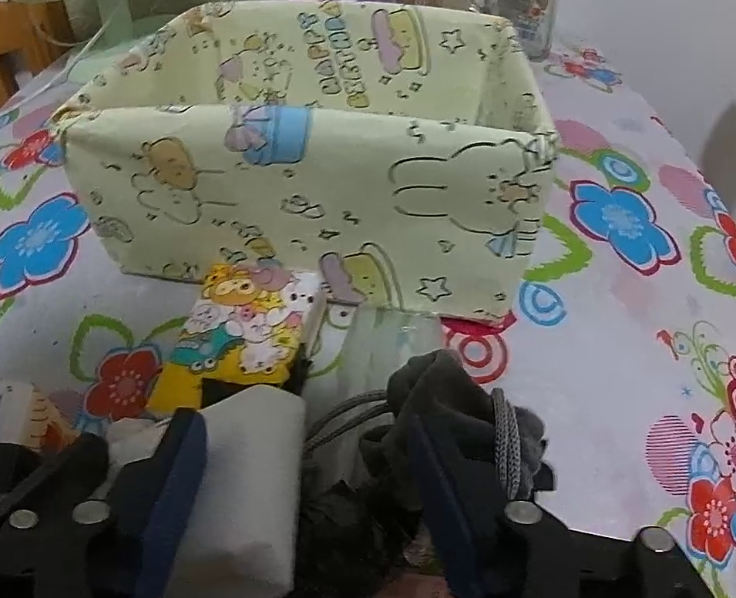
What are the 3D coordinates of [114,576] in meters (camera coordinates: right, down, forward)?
(-0.039, 0.045, 0.059)

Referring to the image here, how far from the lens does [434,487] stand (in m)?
0.092

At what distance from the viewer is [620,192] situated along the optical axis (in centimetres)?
28.6

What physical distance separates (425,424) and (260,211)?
0.103 meters

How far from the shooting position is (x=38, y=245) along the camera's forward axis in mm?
238

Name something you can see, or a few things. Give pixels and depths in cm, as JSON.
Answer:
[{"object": "white folded cloth", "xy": [247, 481], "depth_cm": 10.3}]

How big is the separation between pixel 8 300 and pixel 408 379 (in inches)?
8.77

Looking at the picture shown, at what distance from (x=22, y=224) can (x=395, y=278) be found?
0.822 feet

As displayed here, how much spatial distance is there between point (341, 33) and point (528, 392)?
219 mm

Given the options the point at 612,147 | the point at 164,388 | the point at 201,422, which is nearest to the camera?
the point at 201,422

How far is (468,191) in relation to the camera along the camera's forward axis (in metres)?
0.153

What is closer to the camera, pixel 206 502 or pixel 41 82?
pixel 206 502

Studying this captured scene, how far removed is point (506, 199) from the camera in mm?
153

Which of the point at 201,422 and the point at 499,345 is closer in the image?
the point at 201,422

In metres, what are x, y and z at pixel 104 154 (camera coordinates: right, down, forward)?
(-0.100, -0.056, 0.156)

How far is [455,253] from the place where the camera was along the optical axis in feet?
0.577

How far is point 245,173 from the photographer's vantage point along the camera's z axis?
157 millimetres

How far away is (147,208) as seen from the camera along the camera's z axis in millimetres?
178
